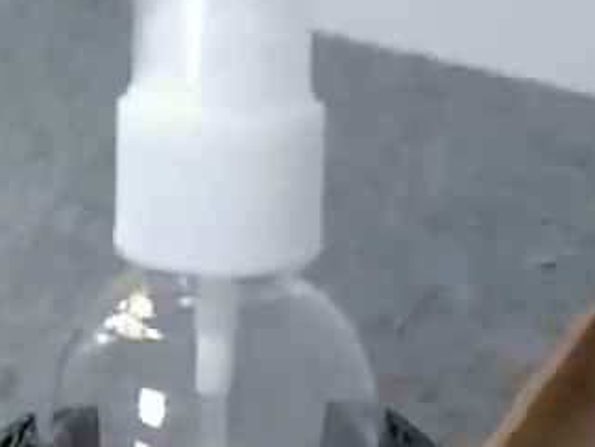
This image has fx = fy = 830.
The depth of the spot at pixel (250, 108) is 9.8 cm.
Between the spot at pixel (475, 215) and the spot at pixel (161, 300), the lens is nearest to the spot at pixel (161, 300).
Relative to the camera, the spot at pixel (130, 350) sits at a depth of 10.4 cm.
